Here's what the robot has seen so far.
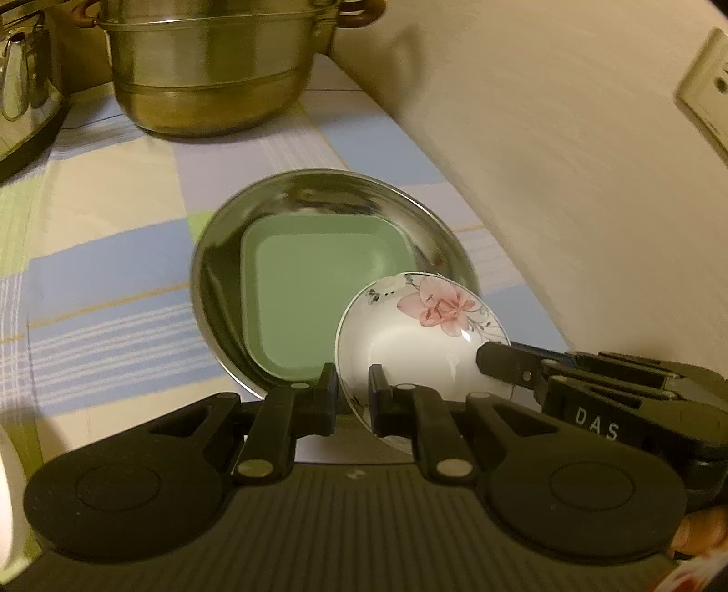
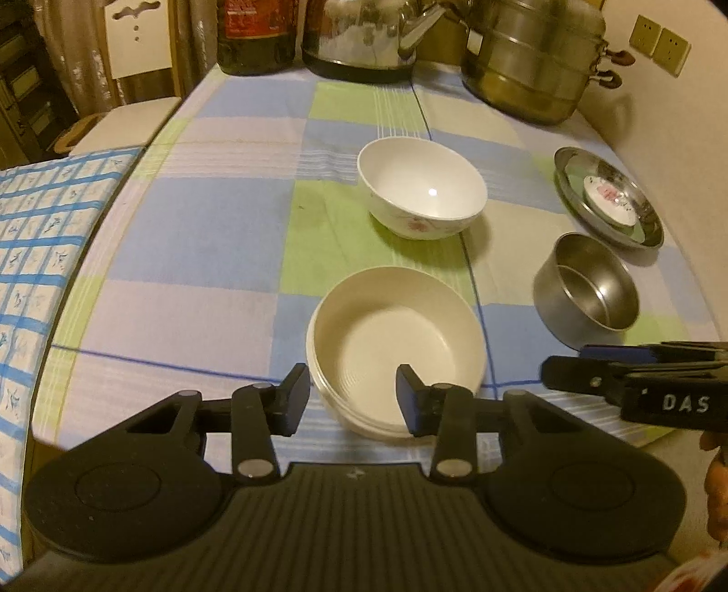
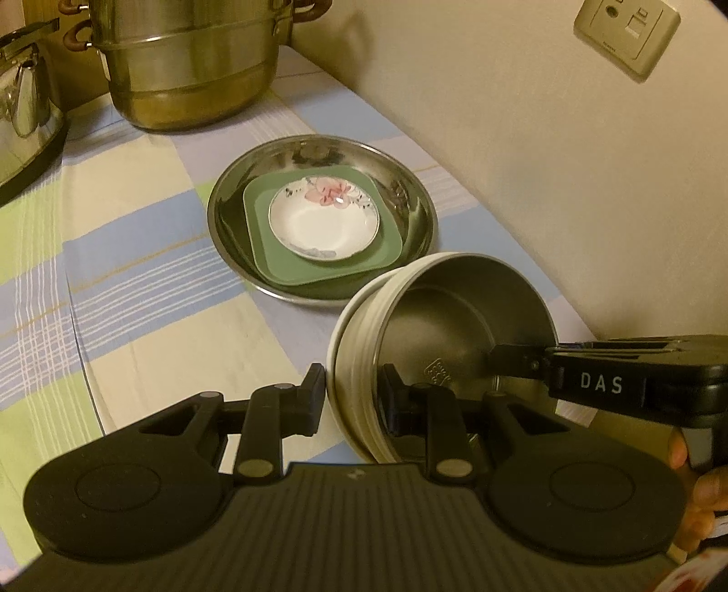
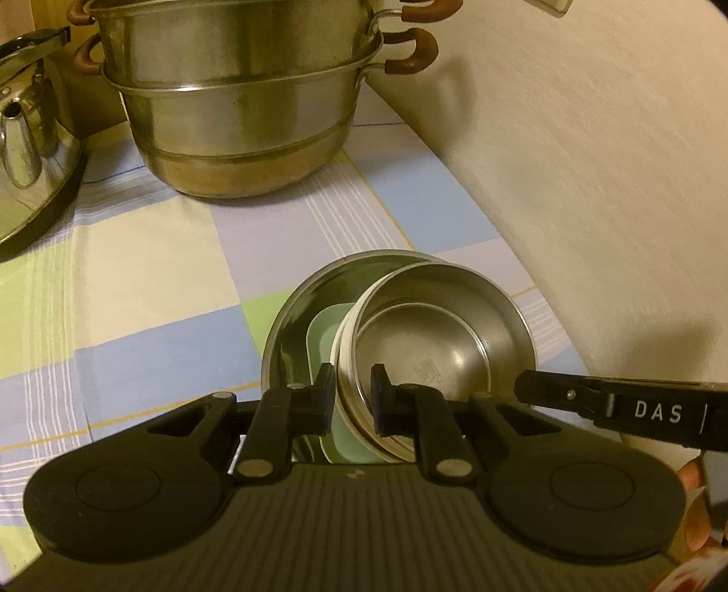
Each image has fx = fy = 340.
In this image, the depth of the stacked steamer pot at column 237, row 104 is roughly twenty-three centimetres.
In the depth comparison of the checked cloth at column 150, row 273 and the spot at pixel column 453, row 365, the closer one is the spot at pixel column 453, row 365.
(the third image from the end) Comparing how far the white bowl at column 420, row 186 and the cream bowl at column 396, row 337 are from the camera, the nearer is the cream bowl.
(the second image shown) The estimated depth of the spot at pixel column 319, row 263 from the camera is thirty centimetres.
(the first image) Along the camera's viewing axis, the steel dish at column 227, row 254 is twenty-three centimetres out.
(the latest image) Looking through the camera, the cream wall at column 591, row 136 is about twenty-four centimetres away.
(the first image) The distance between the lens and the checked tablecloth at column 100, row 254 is twenty-three centimetres.
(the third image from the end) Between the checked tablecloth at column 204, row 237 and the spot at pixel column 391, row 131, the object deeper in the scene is the spot at pixel column 391, row 131.
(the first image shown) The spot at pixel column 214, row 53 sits twenty-four centimetres from the camera.
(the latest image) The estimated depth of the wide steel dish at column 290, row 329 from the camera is twenty-five centimetres.
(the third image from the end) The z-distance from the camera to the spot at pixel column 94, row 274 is twenty-six centimetres.
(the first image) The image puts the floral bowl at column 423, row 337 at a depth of nineteen centimetres.
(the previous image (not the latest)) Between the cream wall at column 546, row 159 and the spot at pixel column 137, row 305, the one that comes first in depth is the spot at pixel column 137, row 305.
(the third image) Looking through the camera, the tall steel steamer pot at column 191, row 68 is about thirty centimetres away.
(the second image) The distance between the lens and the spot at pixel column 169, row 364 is twenty-three centimetres.
